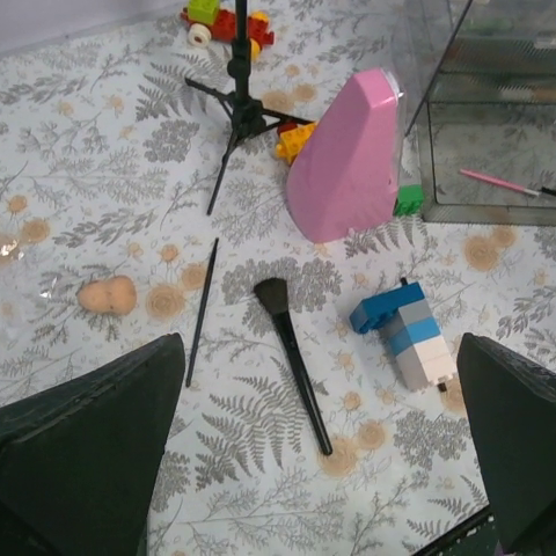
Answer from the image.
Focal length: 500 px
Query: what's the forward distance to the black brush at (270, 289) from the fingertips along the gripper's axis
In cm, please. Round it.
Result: Roughly 25 centimetres.
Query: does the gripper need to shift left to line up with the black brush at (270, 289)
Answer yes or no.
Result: yes
